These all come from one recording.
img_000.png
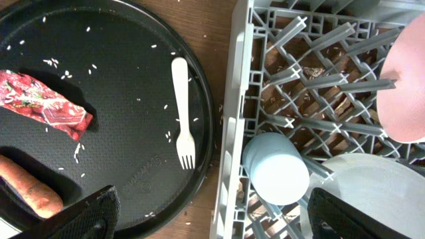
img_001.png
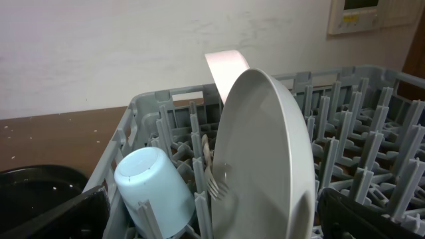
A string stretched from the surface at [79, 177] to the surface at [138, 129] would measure 0.126 m.
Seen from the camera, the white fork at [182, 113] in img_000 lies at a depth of 0.307 m.
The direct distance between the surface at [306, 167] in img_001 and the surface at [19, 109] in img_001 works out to 0.812 m.
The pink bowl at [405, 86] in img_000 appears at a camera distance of 0.224 m.
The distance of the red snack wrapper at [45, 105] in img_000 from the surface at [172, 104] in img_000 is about 0.175 m.
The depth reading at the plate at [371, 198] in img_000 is 0.248 m.
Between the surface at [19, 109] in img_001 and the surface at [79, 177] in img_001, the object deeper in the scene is the surface at [19, 109] in img_001.
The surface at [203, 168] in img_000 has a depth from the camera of 0.310 m.
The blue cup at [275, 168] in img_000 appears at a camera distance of 0.220 m.
